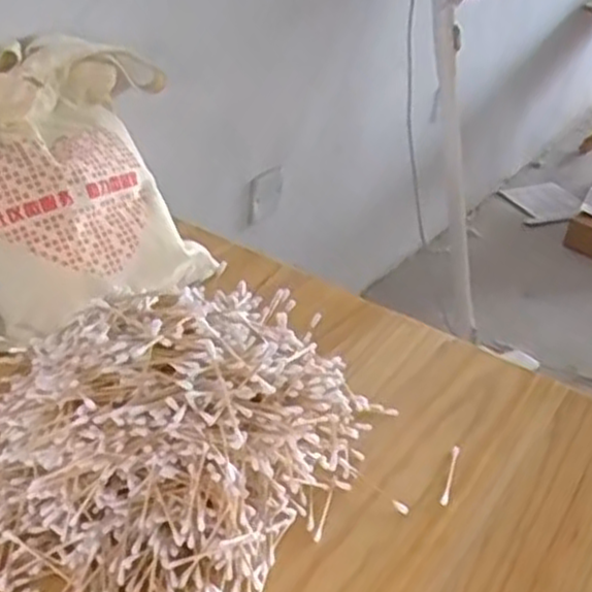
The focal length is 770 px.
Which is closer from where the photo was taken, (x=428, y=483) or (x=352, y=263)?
(x=428, y=483)

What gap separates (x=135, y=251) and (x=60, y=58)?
220 millimetres

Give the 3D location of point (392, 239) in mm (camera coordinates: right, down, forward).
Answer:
(203, -118, 1634)

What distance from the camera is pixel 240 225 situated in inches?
50.00

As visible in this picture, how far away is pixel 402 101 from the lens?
137.9cm

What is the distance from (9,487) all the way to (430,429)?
370 mm

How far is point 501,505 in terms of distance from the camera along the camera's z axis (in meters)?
0.653

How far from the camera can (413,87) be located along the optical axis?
4.470 ft

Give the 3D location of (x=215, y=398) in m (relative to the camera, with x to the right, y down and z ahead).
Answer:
(-0.055, 0.070, 0.525)

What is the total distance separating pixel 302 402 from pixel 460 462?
0.634 ft

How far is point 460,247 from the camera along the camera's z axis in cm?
158.0

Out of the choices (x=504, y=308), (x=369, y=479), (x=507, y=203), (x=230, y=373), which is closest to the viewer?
(x=230, y=373)

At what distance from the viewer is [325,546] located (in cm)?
60.2

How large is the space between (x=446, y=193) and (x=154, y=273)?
0.833m

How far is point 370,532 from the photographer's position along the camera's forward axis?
619 mm

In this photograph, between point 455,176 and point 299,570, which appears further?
point 455,176

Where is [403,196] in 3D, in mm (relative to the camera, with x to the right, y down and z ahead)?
(213, -196, 1532)

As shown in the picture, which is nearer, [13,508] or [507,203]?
[13,508]

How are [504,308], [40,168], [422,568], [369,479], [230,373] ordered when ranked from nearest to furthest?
1. [230,373]
2. [422,568]
3. [369,479]
4. [40,168]
5. [504,308]

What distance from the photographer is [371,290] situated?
1.760 metres

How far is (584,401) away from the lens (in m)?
0.759

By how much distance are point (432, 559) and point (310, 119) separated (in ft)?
3.317

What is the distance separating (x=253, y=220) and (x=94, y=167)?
519 mm
